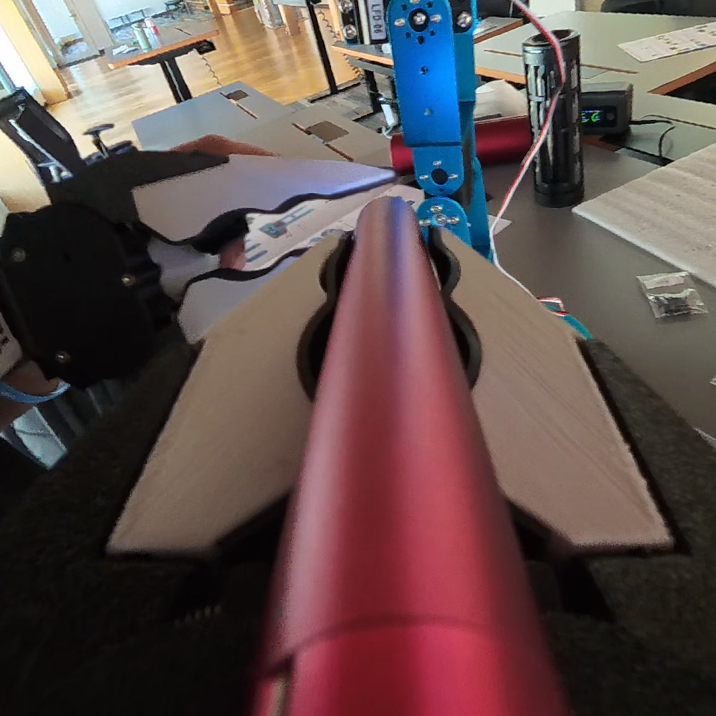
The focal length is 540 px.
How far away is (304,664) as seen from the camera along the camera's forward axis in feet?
0.174

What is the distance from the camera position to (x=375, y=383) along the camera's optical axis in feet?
0.226

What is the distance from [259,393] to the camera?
0.087 m

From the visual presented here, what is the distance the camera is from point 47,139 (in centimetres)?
284.6

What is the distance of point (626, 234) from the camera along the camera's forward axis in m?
0.509

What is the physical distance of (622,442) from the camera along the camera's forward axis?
7.5cm

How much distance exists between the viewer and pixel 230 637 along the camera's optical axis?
56mm

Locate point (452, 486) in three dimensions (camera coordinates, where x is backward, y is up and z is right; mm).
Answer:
(-56, -12, 10)

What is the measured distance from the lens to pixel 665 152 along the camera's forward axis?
0.609m

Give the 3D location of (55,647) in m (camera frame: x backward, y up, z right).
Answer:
(-0.061, -0.028, -0.030)

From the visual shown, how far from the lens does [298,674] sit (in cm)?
5.3

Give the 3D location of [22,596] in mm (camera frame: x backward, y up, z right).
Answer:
(-65, -25, -35)
